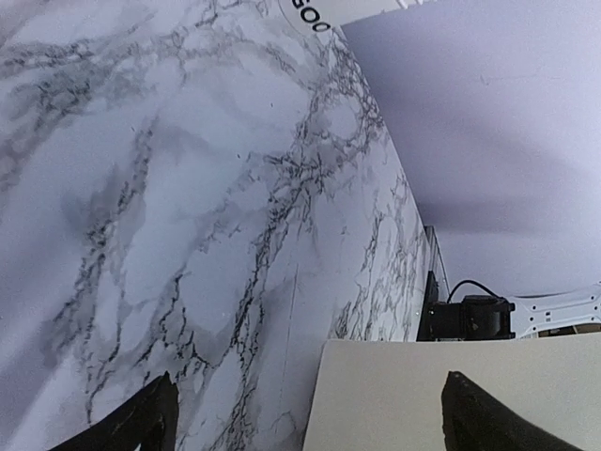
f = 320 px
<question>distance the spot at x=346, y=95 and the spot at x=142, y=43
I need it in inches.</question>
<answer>roughly 10.5 inches</answer>
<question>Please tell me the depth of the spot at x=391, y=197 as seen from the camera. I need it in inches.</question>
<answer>roughly 16.9 inches</answer>
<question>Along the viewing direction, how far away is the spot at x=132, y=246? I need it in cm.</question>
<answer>roughly 13.2 centimeters</answer>
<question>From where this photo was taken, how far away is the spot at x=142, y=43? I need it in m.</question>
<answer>roughly 0.140 meters</answer>
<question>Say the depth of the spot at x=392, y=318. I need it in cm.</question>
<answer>roughly 38.0 centimeters</answer>
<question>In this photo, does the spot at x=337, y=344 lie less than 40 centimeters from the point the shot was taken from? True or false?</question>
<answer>true</answer>
